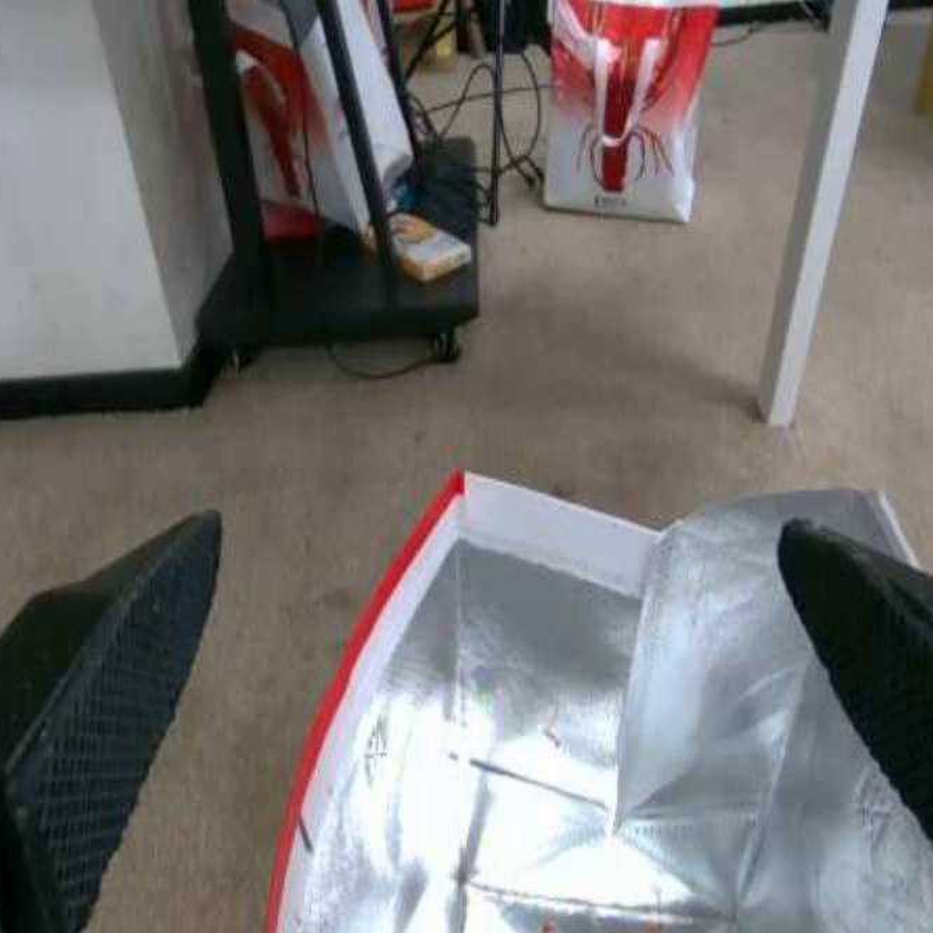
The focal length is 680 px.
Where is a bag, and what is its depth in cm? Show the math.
Pixel: (630, 59)
Edge pixels: (552, 101), (695, 111)
Size in the image = √((695 − 552)² + (111 − 101)²) = 143 px
True size ≈ 26.2 cm
Depth = focal length × true size / size in the image = 680 × 26.2 / 143 = 124.6 cm
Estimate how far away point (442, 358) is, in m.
1.02
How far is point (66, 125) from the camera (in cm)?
81.0
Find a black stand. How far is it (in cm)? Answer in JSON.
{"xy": [313, 289], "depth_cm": 103.1}
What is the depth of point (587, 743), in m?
0.37
